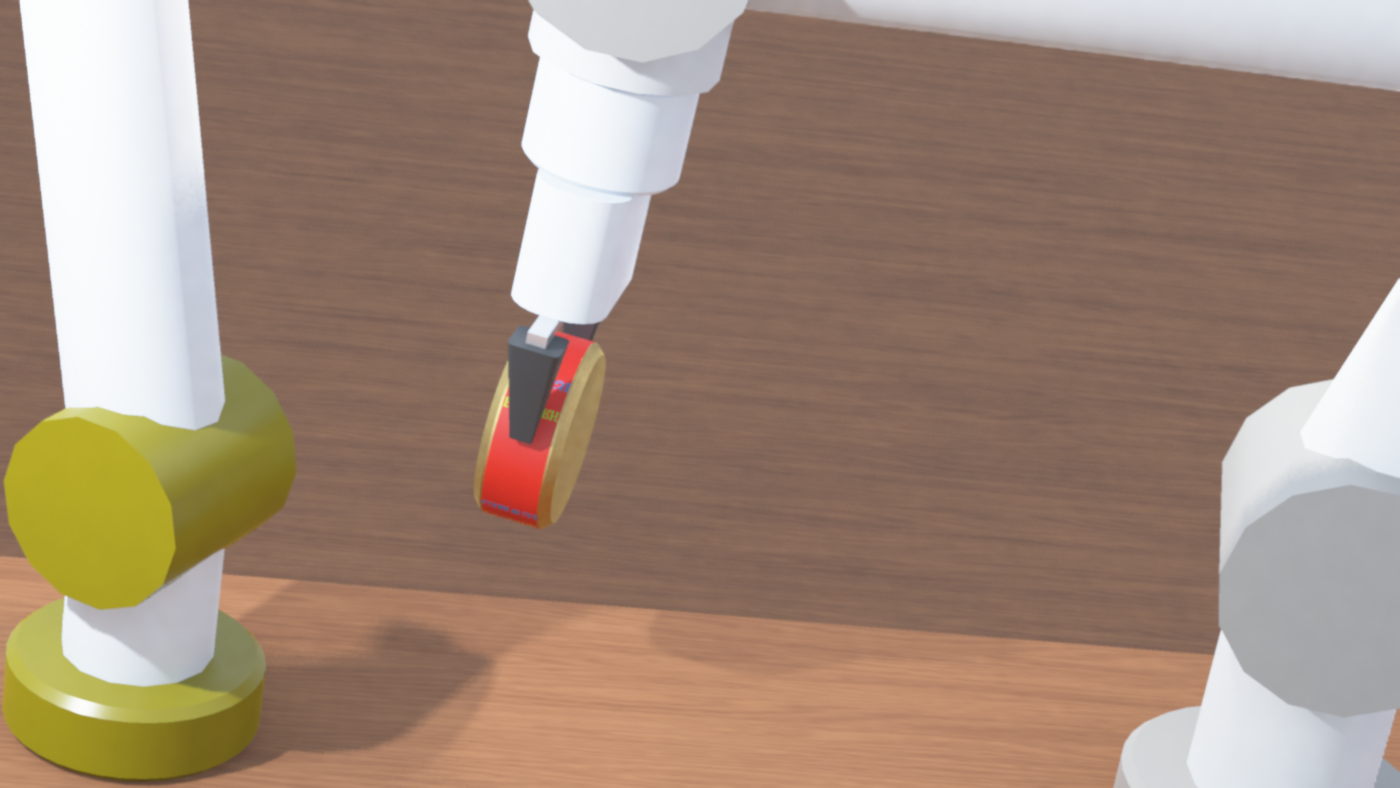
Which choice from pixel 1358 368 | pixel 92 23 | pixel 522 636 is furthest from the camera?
pixel 522 636

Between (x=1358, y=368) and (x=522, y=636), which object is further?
(x=522, y=636)

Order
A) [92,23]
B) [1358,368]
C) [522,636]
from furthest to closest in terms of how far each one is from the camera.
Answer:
[522,636] → [1358,368] → [92,23]

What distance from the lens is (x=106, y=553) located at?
3.931ft

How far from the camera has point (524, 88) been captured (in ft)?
15.720

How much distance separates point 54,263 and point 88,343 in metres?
0.035

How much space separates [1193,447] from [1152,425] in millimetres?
71

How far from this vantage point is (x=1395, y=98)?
18.080ft

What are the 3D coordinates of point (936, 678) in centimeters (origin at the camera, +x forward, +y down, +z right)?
(142.4, 13.6, 11.3)

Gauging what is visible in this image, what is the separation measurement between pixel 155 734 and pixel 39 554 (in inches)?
3.46

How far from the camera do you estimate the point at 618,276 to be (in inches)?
49.40

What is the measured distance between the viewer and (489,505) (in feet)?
4.227

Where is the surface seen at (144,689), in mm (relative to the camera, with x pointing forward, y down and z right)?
(1237, 123, -230)

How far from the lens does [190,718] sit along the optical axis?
122.9cm

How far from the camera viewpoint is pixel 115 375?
3.891ft

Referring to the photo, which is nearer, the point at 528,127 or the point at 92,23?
the point at 92,23

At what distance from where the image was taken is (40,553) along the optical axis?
3.980 ft

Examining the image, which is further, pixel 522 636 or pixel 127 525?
pixel 522 636

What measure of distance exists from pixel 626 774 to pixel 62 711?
0.805 feet

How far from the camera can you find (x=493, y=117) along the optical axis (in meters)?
4.643

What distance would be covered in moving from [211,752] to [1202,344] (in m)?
3.142

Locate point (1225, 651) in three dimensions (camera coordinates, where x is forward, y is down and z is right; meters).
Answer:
(1.278, 0.110, 0.225)

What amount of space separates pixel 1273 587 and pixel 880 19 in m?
0.281
